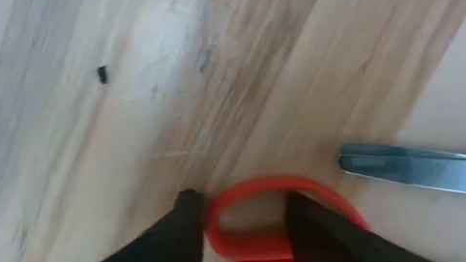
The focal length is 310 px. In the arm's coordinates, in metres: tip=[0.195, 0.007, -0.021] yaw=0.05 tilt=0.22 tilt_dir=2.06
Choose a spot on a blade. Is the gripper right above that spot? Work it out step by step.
Blade: pixel (426, 168)
Spot straight below the gripper: (250, 206)
Gap right in the image ≈ 0.054 m
Gap up in the image ≈ 0.015 m
Image right, in the arm's axes = (cos(yaw), sin(yaw)) = (cos(0.05), sin(0.05)) = (0.999, 0.050)
Image up, in the arm's axes = (-sin(yaw), cos(yaw)) = (-0.050, 0.999)
Move = gap right × image right + gap up × image up = 0.054 × (0.999, 0.050) + 0.015 × (-0.050, 0.999) = (0.053, 0.018) m
New position = tip + move = (0.195, 0.007) + (0.053, 0.018) = (0.248, 0.025) m
Distance to move = √(0.053² + 0.018²) = 0.056 m
Lined up (within 0.02 m)? 0.056 ≥ 0.02, so no
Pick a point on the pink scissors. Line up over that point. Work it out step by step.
Pink scissors: pixel (446, 171)
Spot straight below the gripper: (250, 206)
Gap right in the image ≈ 0.060 m
Gap up in the image ≈ 0.015 m
Image right, in the arm's axes = (cos(yaw), sin(yaw)) = (cos(0.05), sin(0.05)) = (0.999, 0.050)
Image up, in the arm's axes = (-sin(yaw), cos(yaw)) = (-0.050, 0.999)
Move = gap right × image right + gap up × image up = 0.060 × (0.999, 0.050) + 0.015 × (-0.050, 0.999) = (0.059, 0.018) m
New position = tip + move = (0.195, 0.007) + (0.059, 0.018) = (0.254, 0.025) m
Distance to move = √(0.059² + 0.018²) = 0.062 m
Lined up before the move (within 0.02 m)? 0.062 ≥ 0.02, so no
